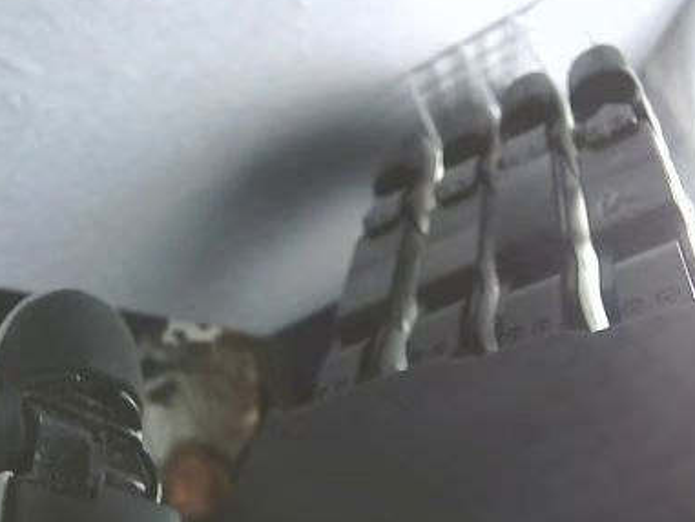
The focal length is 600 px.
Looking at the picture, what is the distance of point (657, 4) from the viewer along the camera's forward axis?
502mm

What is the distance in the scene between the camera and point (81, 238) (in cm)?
44.1

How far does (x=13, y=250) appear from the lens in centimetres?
41.8

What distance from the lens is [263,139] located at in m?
0.42

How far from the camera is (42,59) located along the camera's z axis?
0.28 m

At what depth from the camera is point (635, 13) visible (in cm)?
49.8

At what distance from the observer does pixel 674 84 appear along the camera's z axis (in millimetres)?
620

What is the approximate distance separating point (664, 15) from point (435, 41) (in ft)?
0.92

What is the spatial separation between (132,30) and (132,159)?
111mm

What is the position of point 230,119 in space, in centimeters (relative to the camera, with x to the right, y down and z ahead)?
(-7.2, -8.8, 38.5)

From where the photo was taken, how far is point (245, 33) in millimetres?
315

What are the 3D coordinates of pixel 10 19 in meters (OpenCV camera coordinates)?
(-0.131, -0.095, 0.249)

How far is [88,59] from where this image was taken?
0.29m

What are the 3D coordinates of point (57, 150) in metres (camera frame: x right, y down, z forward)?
(-0.154, -0.059, 0.340)
